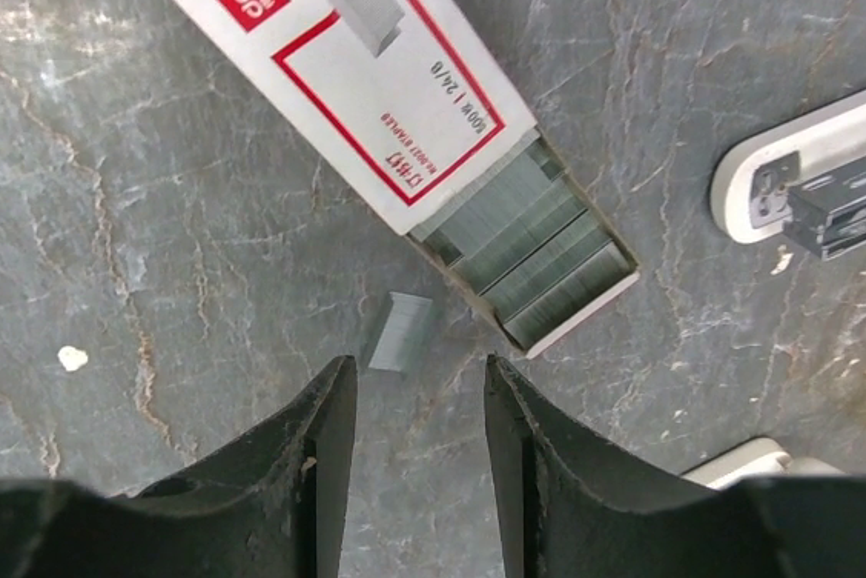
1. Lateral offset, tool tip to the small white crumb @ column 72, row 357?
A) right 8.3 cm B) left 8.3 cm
B
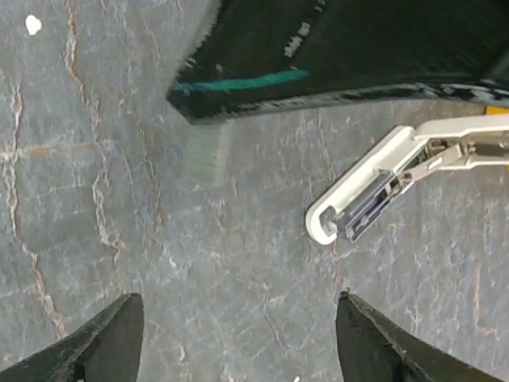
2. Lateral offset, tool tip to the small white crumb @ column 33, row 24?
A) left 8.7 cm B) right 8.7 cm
A
